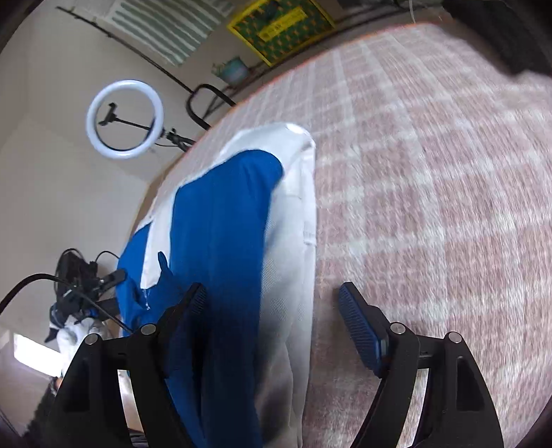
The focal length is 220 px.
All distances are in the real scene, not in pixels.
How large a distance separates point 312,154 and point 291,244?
0.265 feet

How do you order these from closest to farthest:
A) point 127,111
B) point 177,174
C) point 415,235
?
point 415,235 → point 177,174 → point 127,111

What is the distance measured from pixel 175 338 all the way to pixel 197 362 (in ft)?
0.134

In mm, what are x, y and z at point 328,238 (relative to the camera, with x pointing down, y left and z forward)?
(9, -31, 128)

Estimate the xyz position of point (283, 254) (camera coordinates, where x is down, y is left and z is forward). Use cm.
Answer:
(1.8, -0.4, 12.7)

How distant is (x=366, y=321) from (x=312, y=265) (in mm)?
58

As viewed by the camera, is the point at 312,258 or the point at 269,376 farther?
the point at 312,258

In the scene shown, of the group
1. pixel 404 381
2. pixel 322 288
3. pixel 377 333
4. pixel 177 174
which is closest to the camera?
pixel 404 381

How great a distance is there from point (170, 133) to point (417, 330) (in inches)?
27.96

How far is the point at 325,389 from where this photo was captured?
0.285ft

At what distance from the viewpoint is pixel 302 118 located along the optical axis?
0.209 m

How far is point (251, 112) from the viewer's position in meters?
0.329

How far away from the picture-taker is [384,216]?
4.26 inches

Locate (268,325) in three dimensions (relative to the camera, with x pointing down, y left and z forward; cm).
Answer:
(5.5, 0.4, 10.9)

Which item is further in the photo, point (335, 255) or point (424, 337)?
point (335, 255)

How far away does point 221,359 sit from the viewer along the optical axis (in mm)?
91

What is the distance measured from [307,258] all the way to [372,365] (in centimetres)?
7.6

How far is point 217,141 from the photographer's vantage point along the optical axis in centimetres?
37.5

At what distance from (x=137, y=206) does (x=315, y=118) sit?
280.0 cm

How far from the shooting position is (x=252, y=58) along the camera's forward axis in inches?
32.72

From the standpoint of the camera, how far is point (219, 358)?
9.1 centimetres

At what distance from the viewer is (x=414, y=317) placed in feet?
0.249

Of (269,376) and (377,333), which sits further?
(269,376)
